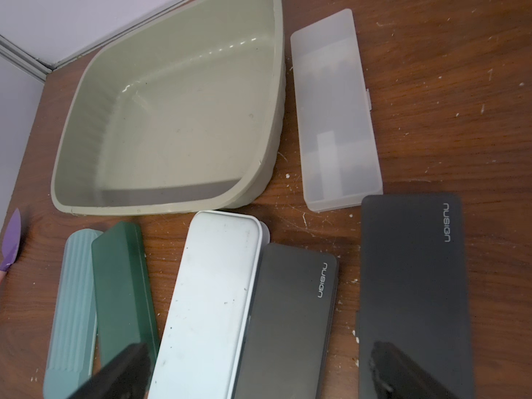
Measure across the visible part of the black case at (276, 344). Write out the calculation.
Real span: about 6.9 cm
Edges: (244, 338), (325, 354)
Span in pixels = sqrt((325 - 244)^2 + (354 - 338)^2) = 83 px
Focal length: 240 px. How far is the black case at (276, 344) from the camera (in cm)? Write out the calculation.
Depth = focal length * real span / span in pixels = 240 * 6.9 / 83 = 20.0 cm
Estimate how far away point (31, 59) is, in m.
0.630
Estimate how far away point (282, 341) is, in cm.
20.8
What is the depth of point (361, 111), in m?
0.230
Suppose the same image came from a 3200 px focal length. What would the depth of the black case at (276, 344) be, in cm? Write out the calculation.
Depth = focal length * real span / span in pixels = 3200 * 6.9 / 83 = 266.0 cm
